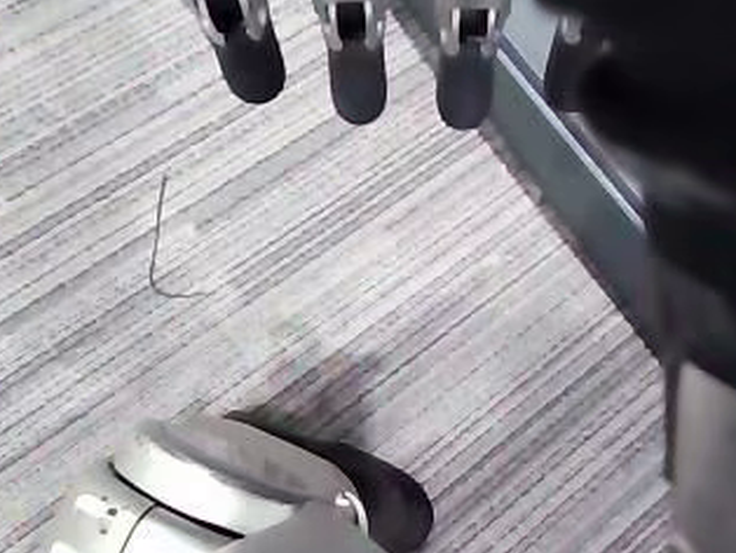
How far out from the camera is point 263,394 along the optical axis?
0.576m

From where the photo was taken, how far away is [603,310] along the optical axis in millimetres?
603

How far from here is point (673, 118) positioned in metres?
0.064

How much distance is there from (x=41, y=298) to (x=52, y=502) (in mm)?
155

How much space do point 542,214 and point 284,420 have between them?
0.928 ft

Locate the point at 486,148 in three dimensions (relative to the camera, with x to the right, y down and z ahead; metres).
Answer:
(0.108, -0.116, 0.633)

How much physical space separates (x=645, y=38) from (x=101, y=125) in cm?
62.1

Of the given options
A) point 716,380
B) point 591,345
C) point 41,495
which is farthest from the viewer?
point 591,345

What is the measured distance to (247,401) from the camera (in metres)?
0.574

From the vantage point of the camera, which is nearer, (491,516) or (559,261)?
(491,516)

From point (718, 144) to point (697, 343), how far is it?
0.026 metres

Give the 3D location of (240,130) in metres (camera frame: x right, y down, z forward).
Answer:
(-0.108, -0.127, 0.627)

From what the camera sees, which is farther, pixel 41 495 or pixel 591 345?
pixel 591 345

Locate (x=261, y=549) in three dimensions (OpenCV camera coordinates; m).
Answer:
(-0.034, 0.090, 0.239)

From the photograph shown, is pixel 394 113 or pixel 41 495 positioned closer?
pixel 41 495

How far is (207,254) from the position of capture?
1.968 ft

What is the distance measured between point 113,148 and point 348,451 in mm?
318

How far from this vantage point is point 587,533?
1.827ft

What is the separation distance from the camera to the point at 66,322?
1.911ft

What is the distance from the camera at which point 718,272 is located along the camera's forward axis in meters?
0.069

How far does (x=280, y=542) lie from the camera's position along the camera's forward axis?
0.810 ft

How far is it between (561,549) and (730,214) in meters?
0.552

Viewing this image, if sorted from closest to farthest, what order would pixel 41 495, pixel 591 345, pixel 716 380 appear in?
pixel 716 380
pixel 41 495
pixel 591 345
